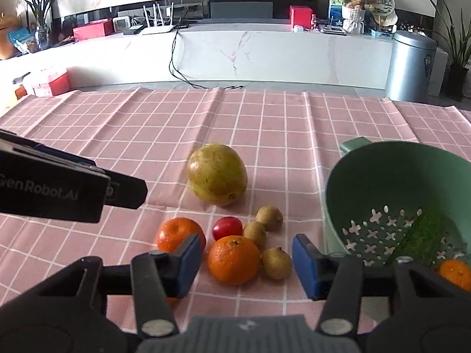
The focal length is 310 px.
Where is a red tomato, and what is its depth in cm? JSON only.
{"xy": [227, 227], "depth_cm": 27.3}
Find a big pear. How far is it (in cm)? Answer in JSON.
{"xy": [216, 174], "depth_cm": 29.1}
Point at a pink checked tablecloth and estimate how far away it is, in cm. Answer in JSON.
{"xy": [91, 121], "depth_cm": 49.8}
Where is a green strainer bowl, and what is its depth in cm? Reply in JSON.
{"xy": [455, 179], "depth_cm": 26.4}
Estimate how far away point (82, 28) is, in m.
1.666
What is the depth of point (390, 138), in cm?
44.3
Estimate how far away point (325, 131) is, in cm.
45.5
